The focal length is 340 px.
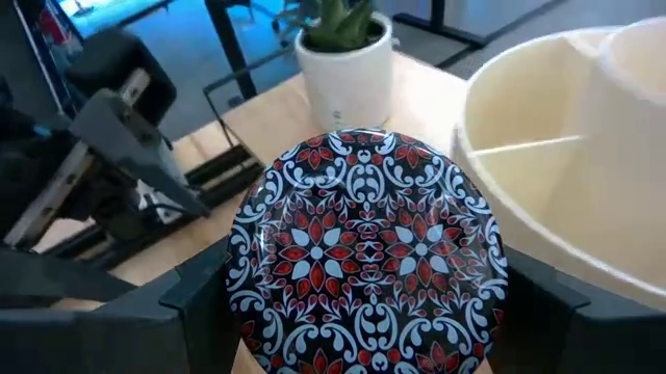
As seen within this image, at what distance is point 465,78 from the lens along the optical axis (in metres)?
1.850

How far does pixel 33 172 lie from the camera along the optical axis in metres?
0.169

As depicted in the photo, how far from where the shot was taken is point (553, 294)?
6.5 centimetres

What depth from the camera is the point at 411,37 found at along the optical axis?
7.279 ft

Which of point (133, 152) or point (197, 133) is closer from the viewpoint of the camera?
point (133, 152)

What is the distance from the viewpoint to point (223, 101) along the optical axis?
1.989 metres

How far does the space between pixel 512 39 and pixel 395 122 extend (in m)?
2.213

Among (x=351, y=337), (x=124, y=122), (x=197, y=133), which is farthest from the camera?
(x=197, y=133)

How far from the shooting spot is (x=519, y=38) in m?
2.051

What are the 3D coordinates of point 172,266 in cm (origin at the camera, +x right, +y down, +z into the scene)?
(-19.2, 9.6, 40.4)

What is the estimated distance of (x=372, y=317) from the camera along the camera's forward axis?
0.068 meters

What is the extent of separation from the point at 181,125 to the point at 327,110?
186.3cm

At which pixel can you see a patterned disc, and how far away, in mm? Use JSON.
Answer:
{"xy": [363, 249], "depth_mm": 73}

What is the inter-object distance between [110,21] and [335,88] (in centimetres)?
334.6

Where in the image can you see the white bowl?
[583,156]

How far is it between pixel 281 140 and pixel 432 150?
233mm

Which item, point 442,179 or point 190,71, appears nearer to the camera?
point 442,179

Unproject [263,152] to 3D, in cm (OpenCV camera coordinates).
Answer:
(-6.0, -3.0, 29.6)

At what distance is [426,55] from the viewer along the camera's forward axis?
2052mm
